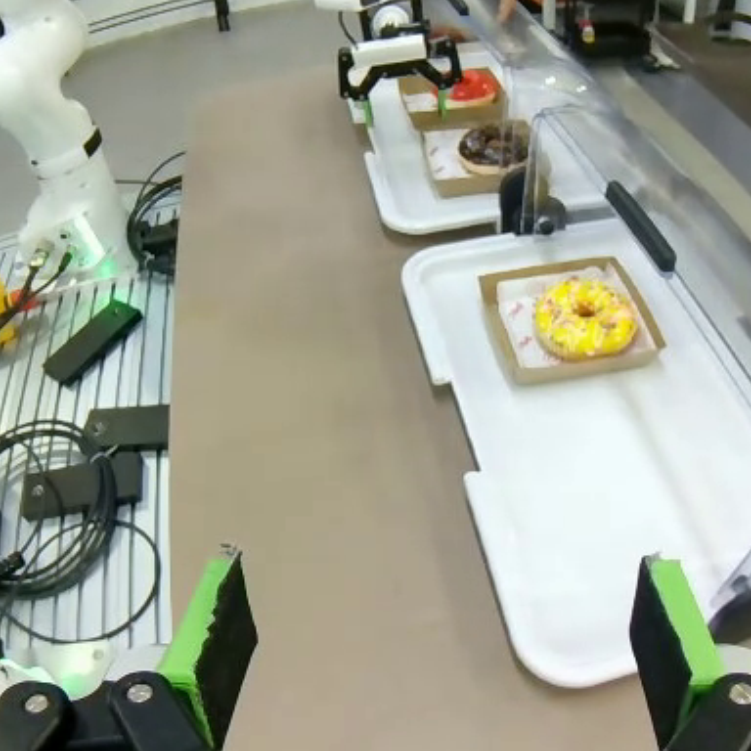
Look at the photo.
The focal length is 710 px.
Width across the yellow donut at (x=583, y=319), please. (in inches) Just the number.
3.6
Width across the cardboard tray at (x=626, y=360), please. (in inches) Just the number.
5.9
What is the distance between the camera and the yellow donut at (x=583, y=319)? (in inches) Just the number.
24.6
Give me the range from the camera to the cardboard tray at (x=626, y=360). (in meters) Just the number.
0.604
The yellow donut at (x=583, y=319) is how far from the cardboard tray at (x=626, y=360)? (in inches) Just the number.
2.2
